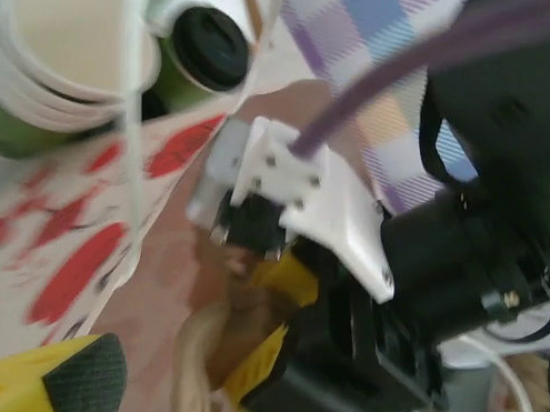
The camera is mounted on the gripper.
distance from camera to the round black plastic lid seen at 212,43?
Answer: Depth: 40.2 cm.
Does the round black plastic lid seen at 212,43 measure less than 20 cm from side to side?
Answer: yep
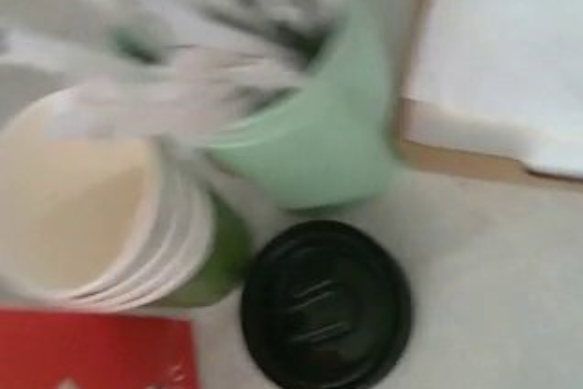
distance from camera to the mint cup seen at 318,142?
Answer: Depth: 30.6 cm.
Does the round black lid seen at 325,309 measure less than 6 cm from side to side?
Answer: nope
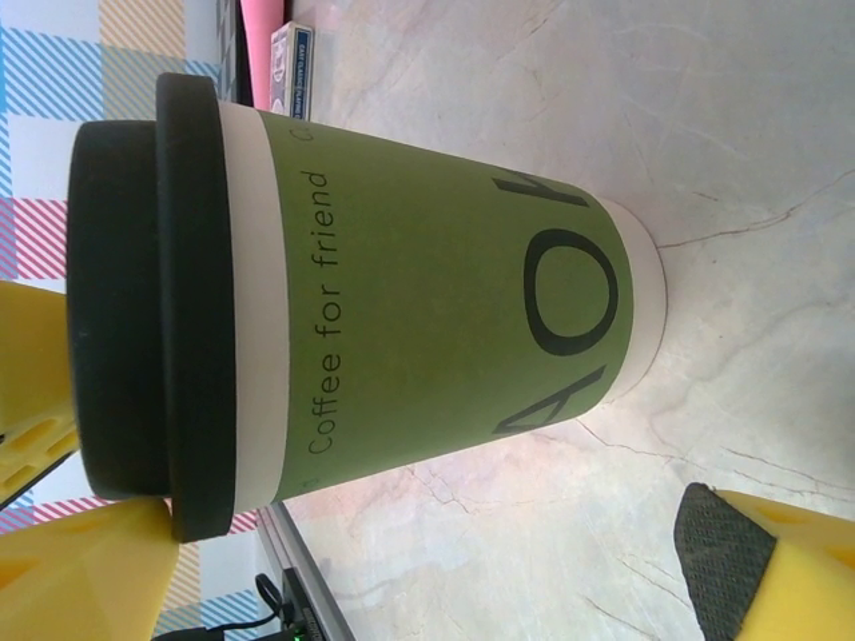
distance from camera to the green cup seen at 428,307?
Answer: Depth: 8.7 cm.
Does the green cup seen at 428,307 measure less than 2.7 cm from side to side?
Answer: nope
